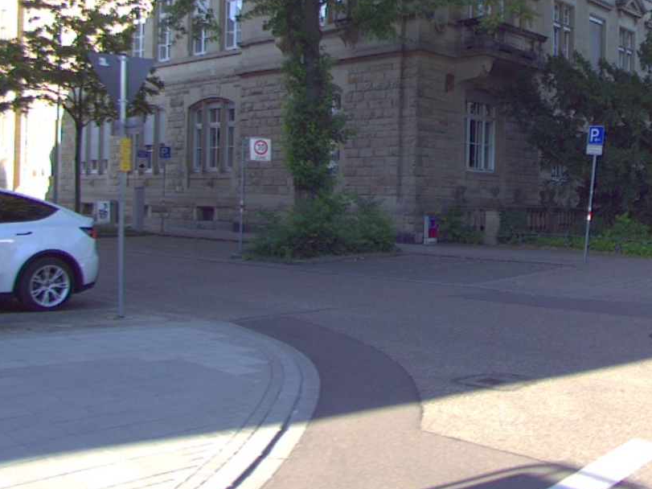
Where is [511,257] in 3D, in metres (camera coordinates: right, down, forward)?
(4.60, 0.33, 19.44)

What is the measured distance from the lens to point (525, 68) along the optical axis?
2490cm

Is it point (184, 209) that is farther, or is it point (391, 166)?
point (184, 209)

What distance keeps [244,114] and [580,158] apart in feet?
44.0

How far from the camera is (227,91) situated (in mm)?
32362

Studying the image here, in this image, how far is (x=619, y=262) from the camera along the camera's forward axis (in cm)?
1807

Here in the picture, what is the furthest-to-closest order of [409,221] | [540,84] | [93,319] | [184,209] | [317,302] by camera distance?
[184,209] → [540,84] → [409,221] → [317,302] → [93,319]

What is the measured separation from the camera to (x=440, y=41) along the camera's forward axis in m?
24.9

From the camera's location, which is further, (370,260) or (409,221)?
(409,221)

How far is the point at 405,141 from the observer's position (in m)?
24.9

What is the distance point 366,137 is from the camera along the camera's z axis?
25.9 m

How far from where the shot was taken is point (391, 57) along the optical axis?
25106 millimetres

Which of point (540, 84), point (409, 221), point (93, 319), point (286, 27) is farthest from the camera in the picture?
point (540, 84)

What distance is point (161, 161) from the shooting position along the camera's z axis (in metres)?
31.2

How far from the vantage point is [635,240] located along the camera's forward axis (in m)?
21.4

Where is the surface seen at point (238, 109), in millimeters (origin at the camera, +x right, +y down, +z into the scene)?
(-3399, -5140, 31888)

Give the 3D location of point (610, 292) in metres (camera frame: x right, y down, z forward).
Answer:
(4.97, 0.81, 13.57)

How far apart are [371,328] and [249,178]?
21.5m

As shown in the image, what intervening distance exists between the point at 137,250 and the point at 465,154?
1115 centimetres

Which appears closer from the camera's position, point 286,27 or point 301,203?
point 301,203

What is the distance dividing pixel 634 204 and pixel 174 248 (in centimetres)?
1323

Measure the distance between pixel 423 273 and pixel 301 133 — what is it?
5985 millimetres

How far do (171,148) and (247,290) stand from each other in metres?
18.9
